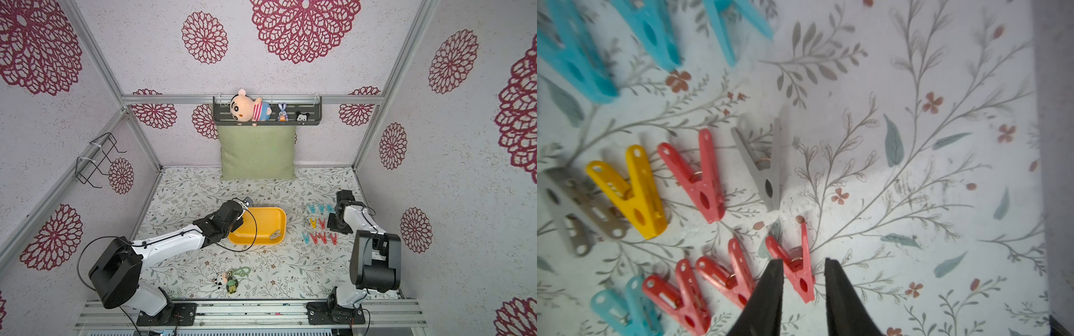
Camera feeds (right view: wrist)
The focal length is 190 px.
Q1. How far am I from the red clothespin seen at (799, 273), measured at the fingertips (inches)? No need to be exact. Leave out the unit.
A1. 2

